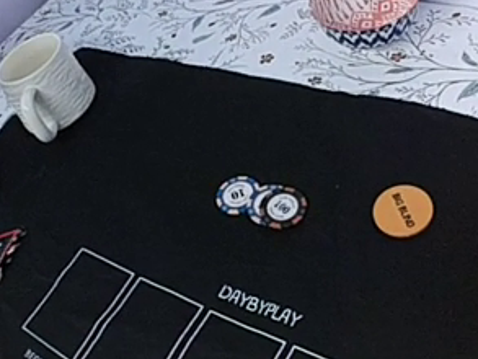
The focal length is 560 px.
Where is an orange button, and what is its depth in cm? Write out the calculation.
Pixel: (402, 211)
Endpoints: (372, 211), (433, 211)
Size in pixels = 433 - 372 = 61 px
True size ≈ 4.9 cm
Depth = focal length × true size / size in pixels = 560 × 4.9 / 61 = 45.0 cm
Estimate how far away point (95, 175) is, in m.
0.571
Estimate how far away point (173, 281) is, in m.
0.450
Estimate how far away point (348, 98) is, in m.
0.528
